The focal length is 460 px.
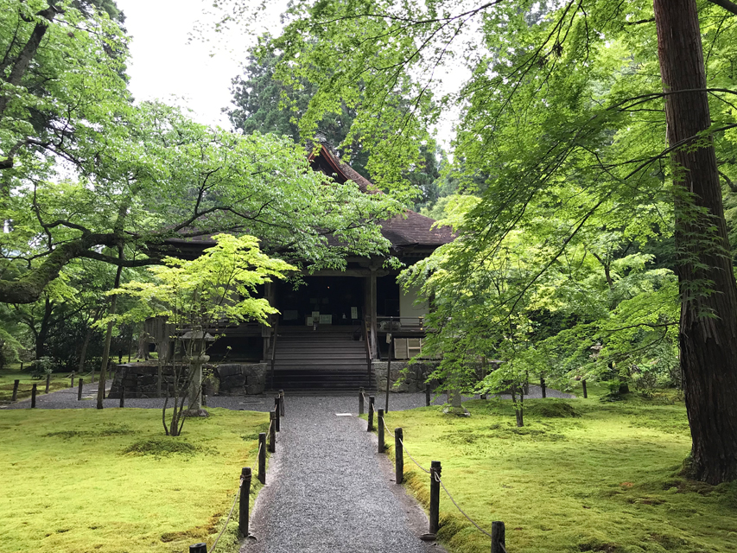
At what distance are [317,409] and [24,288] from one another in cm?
727

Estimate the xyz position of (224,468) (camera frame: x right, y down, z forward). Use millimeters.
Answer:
(-2091, 2781, 6682)

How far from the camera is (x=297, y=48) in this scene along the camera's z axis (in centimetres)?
555

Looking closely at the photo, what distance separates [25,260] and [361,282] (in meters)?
13.8

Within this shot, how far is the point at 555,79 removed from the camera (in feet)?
18.5

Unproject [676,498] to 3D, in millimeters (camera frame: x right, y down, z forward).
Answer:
(3166, 2286, 4838)

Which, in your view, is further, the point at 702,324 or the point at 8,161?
the point at 8,161

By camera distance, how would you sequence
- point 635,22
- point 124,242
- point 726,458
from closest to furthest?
point 726,458, point 635,22, point 124,242

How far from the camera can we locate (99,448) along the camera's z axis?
7863mm

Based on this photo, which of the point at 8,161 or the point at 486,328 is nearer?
the point at 486,328

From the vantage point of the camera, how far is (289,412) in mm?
11993

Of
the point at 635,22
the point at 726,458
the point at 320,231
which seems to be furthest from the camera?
the point at 320,231

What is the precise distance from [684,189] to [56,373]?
86.6 ft

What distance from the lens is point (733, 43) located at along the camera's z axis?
622cm

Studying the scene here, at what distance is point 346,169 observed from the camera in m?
21.9

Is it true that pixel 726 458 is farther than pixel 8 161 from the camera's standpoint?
No

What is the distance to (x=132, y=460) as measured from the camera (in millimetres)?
6996

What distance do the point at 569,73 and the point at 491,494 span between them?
509cm

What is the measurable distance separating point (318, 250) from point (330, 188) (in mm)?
1661

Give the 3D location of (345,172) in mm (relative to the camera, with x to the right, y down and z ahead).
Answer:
(-1096, -4845, 21591)

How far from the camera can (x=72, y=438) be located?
860 cm

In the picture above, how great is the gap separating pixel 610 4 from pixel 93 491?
8279mm

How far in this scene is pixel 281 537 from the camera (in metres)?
4.67
